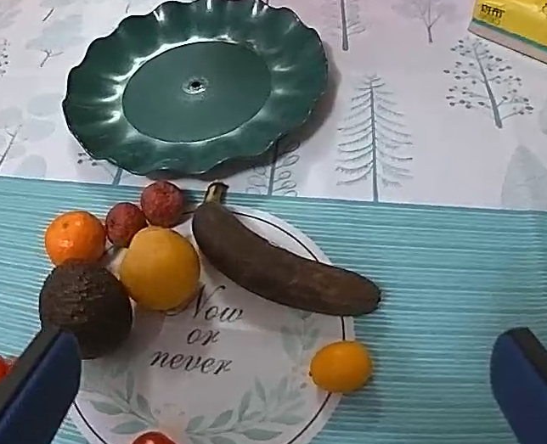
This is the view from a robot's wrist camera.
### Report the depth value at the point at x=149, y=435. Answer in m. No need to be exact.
0.28 m

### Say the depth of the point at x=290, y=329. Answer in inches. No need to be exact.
13 in

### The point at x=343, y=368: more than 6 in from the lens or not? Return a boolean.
True

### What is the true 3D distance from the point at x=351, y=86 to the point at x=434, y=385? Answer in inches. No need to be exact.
11 in

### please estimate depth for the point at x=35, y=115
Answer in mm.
466 mm

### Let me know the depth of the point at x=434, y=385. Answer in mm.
306 mm

